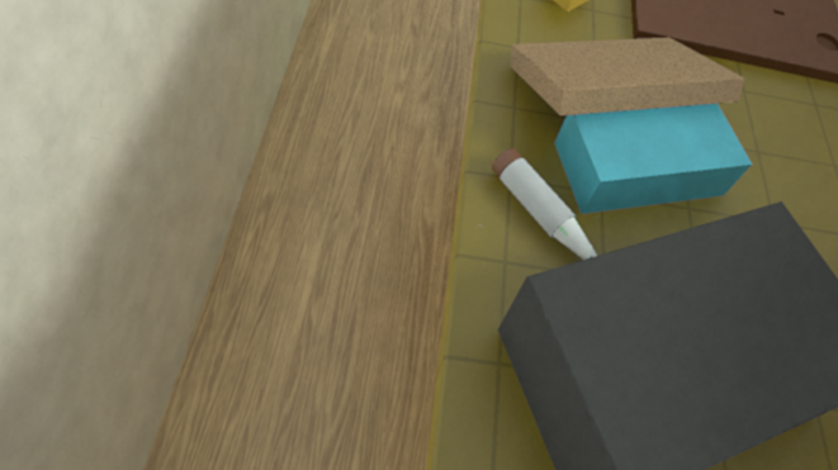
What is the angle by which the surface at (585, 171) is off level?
about 90°
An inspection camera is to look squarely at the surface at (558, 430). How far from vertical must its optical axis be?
about 90°
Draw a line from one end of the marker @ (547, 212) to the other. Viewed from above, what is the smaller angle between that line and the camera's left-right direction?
about 55°
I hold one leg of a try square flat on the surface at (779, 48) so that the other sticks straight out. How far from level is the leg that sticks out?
about 90°
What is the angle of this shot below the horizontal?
about 60°
